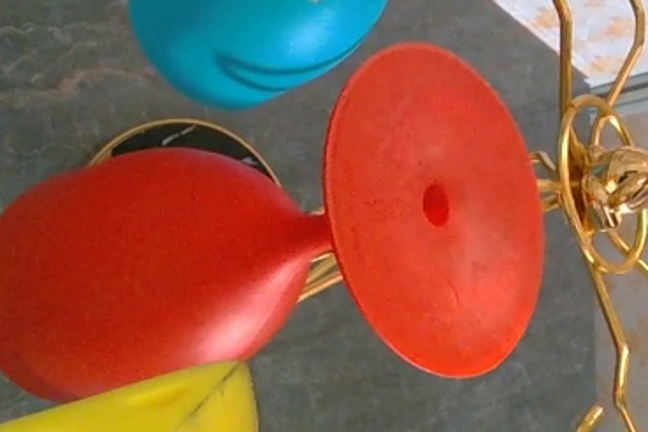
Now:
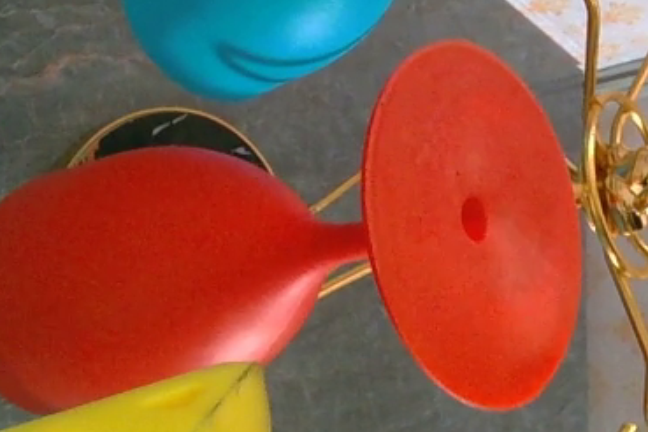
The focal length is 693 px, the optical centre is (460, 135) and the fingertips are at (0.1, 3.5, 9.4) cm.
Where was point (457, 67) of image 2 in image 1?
[420, 66]
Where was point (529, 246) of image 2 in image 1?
[491, 232]
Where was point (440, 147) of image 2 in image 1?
[402, 138]
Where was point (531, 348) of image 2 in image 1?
[493, 326]
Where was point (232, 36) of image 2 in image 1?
[231, 47]
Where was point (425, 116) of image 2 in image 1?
[388, 110]
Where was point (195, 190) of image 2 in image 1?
[188, 187]
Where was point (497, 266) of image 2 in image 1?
[459, 249]
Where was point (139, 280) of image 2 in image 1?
[134, 270]
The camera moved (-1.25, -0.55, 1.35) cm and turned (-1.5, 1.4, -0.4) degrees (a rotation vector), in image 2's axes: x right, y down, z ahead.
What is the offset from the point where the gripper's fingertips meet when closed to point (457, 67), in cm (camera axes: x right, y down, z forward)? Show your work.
In image 1: (420, 66)
Lens distortion: small
Corrected for the turn = (420, 66) rotated by (1.5, -1.4, 0.4) degrees = (403, 47)
Parallax in x = 403 - 457 = -54 px
Pixels from centre = 403 - 460 = -57 px
Depth = (focal length * move right - pixels from centre * move ahead) / parallax = (693 * (-1.25) - (-57) * 1.35) / (-54) = (-866.25 - (-76.95)) / (-54) = -789.3 / (-54) = 14.6 cm
Right of the camera = (x - centre x) * depth / focal length = (457 - 460) * 14.6 / 693 = -0.1 cm
Down from the camera = (y - centre y) * depth / focal length = (67 - 135) * 14.6 / 693 = -1.4 cm
Offset = (right, down, depth) - fingertips = (-0.1, -1.4, 14.6) - (0.1, 3.5, 9.4) = (-0.2, -4.9, 5.2) cm
Between the fingers? no
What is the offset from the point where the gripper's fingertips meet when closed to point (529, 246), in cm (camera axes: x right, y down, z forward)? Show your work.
In image 1: (491, 232)
Lens distortion: small
Corrected for the turn = (491, 232) rotated by (1.5, -1.4, 0.4) degrees = (473, 214)
Parallax in x = 473 - 529 = -56 px
Pixels from centre = 473 - 460 = 13 px
Depth = (focal length * move right - pixels from centre * move ahead) / parallax = (693 * (-1.25) - 13 * 1.35) / (-56) = (-866.25 - 17.55) / (-56) = -883.8 / (-56) = 15.8 cm
Right of the camera = (x - centre x) * depth / focal length = (529 - 460) * 15.8 / 693 = 1.6 cm
Down from the camera = (y - centre y) * depth / focal length = (246 - 135) * 15.8 / 693 = 2.5 cm
Offset = (right, down, depth) - fingertips = (1.6, 2.5, 15.8) - (0.1, 3.5, 9.4) = (1.5, -1.0, 6.4) cm
Between the fingers? no
